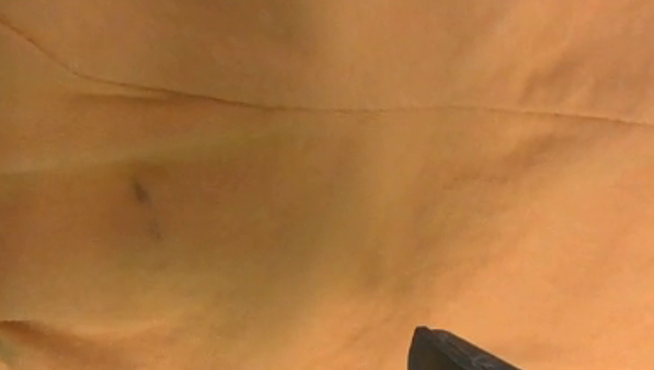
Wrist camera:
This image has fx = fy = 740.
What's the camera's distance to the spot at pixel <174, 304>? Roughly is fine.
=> About 15 cm
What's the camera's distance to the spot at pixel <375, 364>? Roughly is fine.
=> About 18 cm
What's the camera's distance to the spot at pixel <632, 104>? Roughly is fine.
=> About 17 cm
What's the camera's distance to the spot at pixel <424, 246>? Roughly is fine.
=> About 17 cm
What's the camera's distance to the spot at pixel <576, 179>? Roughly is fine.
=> About 17 cm
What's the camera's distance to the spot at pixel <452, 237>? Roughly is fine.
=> About 17 cm
